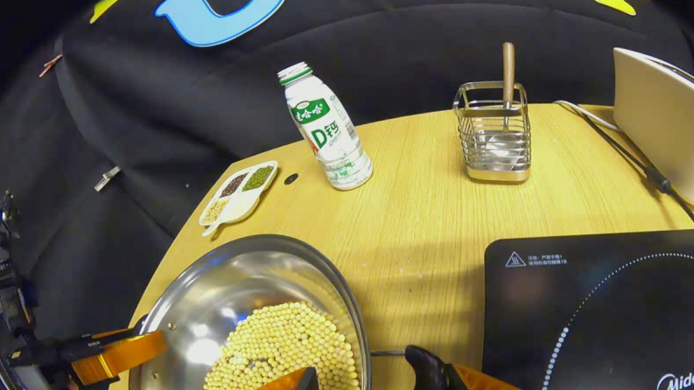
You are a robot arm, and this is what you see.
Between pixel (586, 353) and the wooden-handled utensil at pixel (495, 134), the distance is 24.3 cm.
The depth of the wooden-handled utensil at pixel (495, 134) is 26.0 cm.
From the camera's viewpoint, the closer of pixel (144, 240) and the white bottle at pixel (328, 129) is the white bottle at pixel (328, 129).
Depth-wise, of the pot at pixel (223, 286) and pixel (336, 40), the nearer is the pot at pixel (223, 286).
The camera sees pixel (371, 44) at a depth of 52.6 cm.
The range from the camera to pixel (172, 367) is 19.2 cm.
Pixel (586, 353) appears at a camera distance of 8.5 cm.
